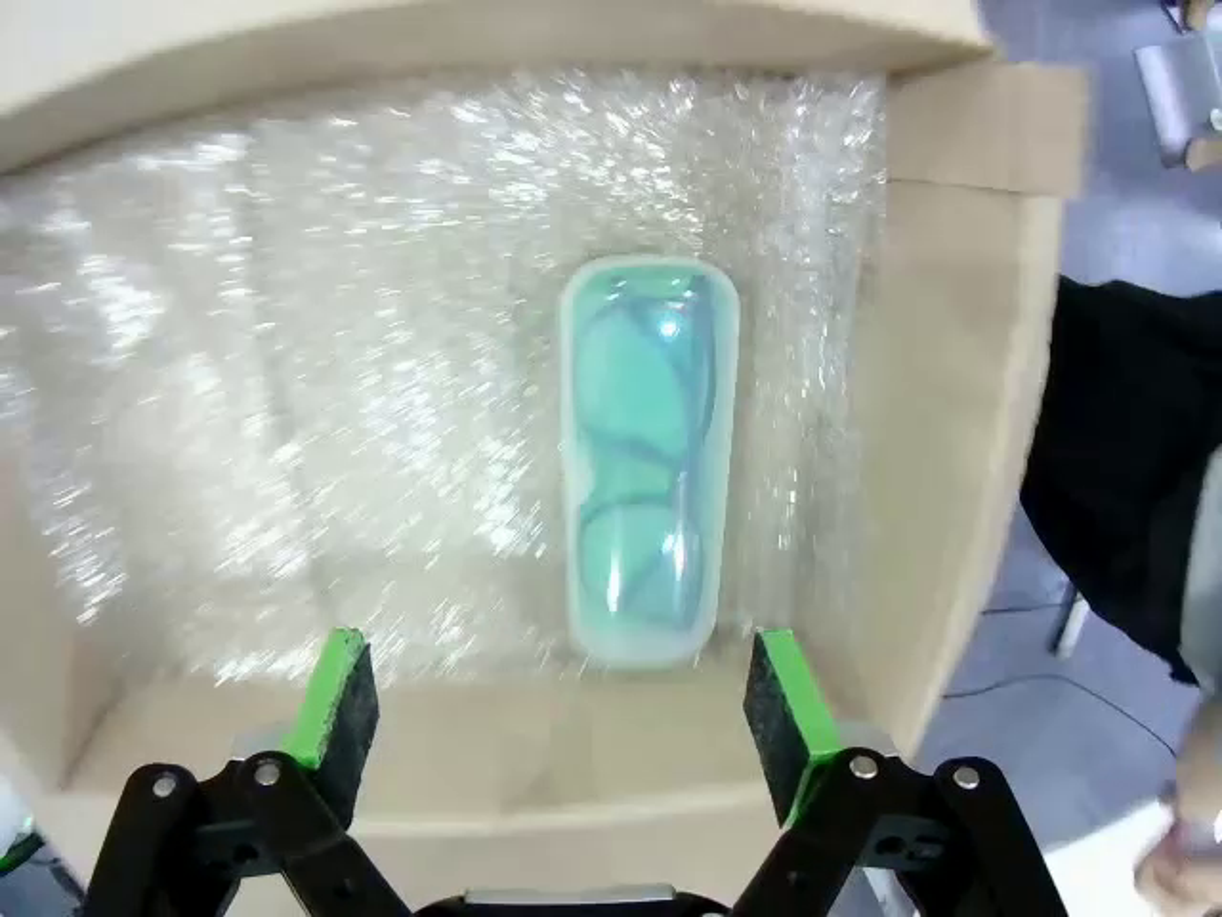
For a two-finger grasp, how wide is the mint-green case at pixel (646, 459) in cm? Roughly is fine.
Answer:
approx. 6cm
